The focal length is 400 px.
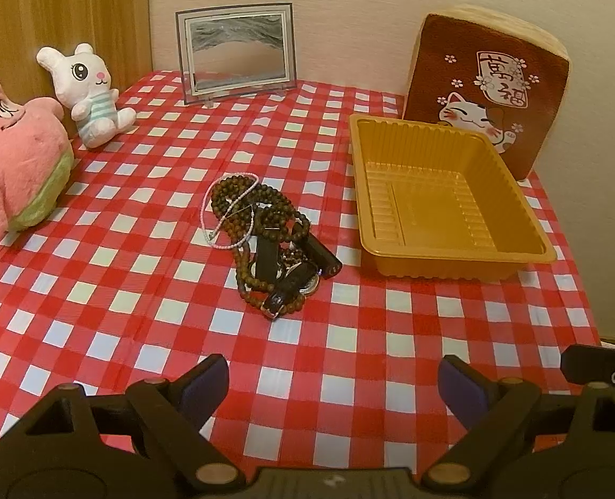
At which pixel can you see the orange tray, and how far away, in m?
(451, 199), 0.507 m

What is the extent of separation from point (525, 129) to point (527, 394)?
550mm

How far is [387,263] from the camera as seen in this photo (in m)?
0.381

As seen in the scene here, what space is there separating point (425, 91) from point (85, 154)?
1.769ft

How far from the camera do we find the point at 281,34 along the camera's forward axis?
0.653 meters

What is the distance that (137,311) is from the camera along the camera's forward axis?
352mm

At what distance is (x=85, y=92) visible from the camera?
0.481 metres

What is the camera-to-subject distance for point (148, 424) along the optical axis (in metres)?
0.074

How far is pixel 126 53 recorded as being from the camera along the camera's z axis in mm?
670

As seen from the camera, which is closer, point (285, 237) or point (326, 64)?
point (285, 237)

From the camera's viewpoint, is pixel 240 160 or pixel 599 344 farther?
pixel 240 160

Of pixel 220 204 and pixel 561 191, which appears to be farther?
pixel 561 191

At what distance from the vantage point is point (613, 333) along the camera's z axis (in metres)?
1.099

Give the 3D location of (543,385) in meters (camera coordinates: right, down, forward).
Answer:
(0.224, 0.129, 0.312)

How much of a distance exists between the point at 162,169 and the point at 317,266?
0.903 ft

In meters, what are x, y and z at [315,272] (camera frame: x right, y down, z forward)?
(0.008, 0.022, 0.384)

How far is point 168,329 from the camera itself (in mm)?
342

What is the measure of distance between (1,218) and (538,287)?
618mm
